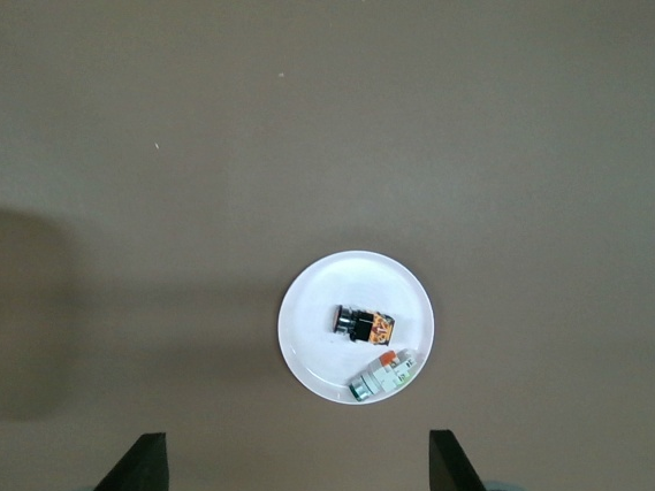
the plate at (366,281) vert. offset from the gripper's centerline, wrist cam - 1.3 cm up
the plate at (366,281) lateral offset from the gripper axis - 6.2 cm right
axial distance tip to the plate at (366,281) - 37.4 cm
